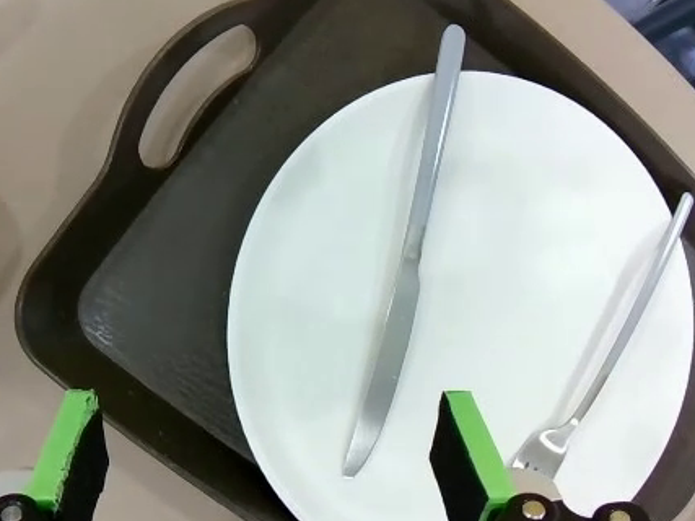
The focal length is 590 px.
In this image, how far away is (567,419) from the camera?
0.980ft

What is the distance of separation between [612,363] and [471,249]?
103 millimetres

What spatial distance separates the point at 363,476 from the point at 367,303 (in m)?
0.08

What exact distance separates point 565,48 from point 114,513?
13.50 inches

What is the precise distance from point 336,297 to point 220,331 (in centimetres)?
5.7

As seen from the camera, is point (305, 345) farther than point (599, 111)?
No

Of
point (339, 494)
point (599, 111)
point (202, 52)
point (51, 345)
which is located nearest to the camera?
point (51, 345)

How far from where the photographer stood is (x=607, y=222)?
30.6 centimetres

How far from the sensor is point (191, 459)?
244mm

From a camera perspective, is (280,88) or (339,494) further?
(280,88)

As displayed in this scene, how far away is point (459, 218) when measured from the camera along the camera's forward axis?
0.983 ft

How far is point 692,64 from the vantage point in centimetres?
120.4

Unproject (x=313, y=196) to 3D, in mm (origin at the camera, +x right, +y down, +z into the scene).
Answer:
(-15, -29, 271)

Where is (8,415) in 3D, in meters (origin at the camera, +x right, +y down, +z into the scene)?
(-0.162, 0.077, 0.247)

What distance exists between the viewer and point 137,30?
27.8 centimetres

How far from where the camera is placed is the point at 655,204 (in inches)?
12.13

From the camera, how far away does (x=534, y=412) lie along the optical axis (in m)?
0.29

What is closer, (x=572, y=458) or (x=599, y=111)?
(x=572, y=458)

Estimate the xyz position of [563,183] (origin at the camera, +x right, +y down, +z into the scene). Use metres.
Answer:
(0.117, -0.041, 0.304)

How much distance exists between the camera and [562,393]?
0.977ft

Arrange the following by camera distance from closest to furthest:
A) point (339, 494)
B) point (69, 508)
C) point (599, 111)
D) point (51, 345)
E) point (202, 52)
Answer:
1. point (69, 508)
2. point (51, 345)
3. point (339, 494)
4. point (202, 52)
5. point (599, 111)

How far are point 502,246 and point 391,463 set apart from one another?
0.12 metres

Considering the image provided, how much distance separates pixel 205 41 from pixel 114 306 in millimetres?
134
